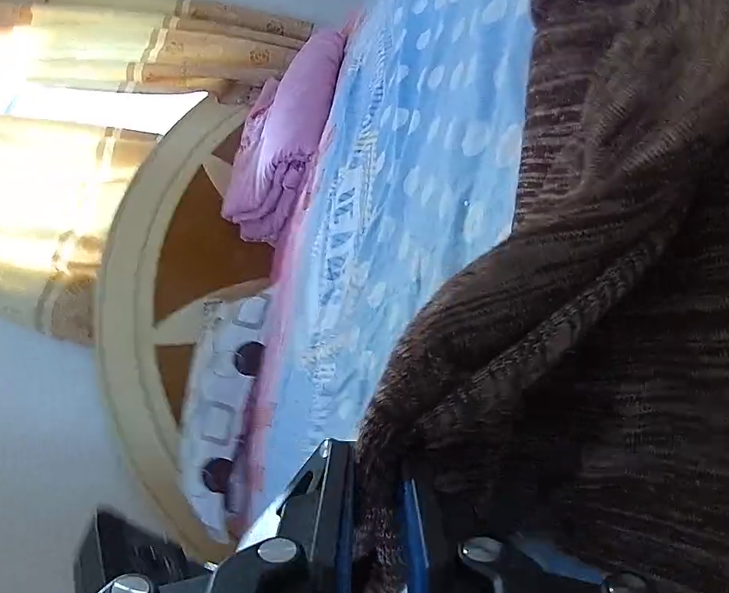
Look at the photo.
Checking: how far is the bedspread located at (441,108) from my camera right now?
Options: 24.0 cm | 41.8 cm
41.8 cm
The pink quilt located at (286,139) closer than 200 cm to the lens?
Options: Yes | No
Yes
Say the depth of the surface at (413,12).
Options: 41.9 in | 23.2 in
23.2 in
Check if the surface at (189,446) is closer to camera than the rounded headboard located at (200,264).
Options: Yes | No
Yes
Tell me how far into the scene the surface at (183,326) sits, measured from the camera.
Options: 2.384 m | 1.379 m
1.379 m
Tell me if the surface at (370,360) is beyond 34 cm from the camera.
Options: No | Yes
Yes
